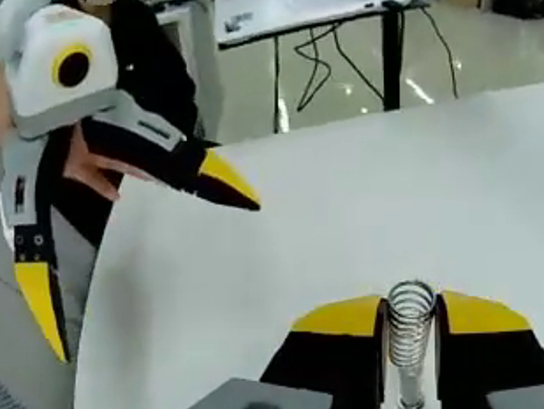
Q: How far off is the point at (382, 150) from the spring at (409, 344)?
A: Around 32 cm
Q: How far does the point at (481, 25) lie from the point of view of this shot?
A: Around 330 cm
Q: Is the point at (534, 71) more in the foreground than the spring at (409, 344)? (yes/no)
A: No
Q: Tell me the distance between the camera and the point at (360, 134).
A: Around 44 cm
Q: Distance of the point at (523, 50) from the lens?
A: Around 263 cm
